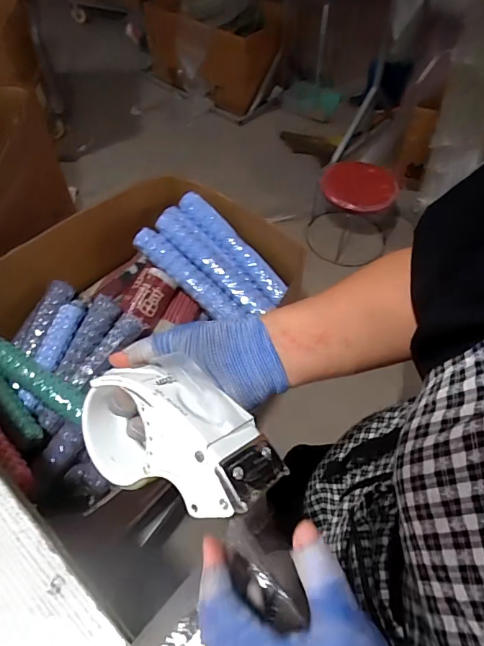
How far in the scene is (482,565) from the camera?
0.210 meters

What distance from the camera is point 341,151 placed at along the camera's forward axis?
2116mm

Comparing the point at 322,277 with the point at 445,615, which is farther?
the point at 322,277

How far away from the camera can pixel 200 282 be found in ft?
3.517

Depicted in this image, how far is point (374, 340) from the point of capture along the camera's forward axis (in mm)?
359

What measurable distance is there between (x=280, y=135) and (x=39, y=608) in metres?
2.231

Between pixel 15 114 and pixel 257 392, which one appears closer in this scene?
pixel 257 392

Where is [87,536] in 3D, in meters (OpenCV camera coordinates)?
(-0.273, 0.373, 0.775)

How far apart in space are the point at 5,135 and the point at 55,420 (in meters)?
0.949

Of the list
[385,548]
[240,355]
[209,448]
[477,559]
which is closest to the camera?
[477,559]

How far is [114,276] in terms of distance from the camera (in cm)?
120.0

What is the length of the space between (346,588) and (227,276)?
91.5cm

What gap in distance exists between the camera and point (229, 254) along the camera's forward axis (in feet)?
3.780

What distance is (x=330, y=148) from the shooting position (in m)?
2.115

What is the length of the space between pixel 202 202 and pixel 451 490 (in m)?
1.048

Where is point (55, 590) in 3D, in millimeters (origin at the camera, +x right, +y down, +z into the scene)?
(-183, 259, 433)

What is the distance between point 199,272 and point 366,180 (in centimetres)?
88.0

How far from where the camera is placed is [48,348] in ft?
3.305

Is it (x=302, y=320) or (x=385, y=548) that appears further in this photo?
(x=385, y=548)

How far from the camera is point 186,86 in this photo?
2324 mm

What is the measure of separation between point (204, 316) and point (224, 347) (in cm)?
83.4

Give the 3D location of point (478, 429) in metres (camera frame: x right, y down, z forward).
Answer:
(0.120, 0.053, 0.220)

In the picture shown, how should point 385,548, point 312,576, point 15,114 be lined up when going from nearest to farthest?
point 312,576 → point 385,548 → point 15,114
